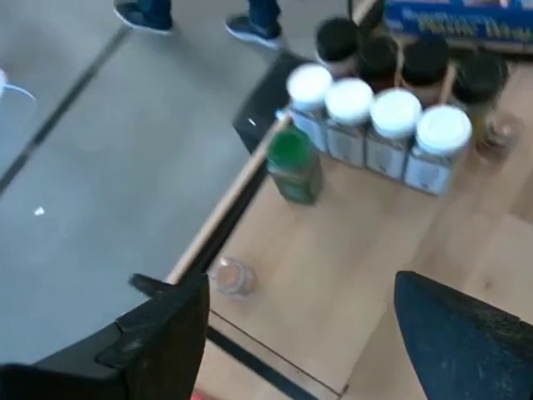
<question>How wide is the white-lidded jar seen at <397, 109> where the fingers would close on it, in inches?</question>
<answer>1.6 inches.</answer>
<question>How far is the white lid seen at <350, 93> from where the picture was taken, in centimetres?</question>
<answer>38.1 centimetres.</answer>
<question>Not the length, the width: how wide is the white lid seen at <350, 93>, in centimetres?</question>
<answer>4.4 centimetres.</answer>
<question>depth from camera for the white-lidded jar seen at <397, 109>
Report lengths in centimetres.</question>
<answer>36.5 centimetres.</answer>
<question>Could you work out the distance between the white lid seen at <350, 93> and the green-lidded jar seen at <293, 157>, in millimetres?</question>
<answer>85 millimetres.</answer>
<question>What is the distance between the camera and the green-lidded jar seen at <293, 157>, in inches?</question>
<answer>14.8 inches.</answer>
